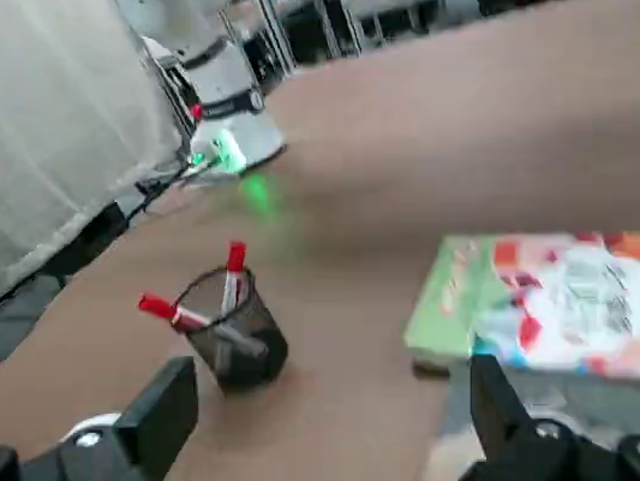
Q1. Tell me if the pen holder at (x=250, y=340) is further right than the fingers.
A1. No.

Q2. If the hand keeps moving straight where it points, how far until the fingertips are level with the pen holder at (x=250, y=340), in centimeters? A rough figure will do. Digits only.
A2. 28

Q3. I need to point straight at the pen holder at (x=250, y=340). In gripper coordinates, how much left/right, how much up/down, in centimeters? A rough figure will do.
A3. 10 left / 12 down

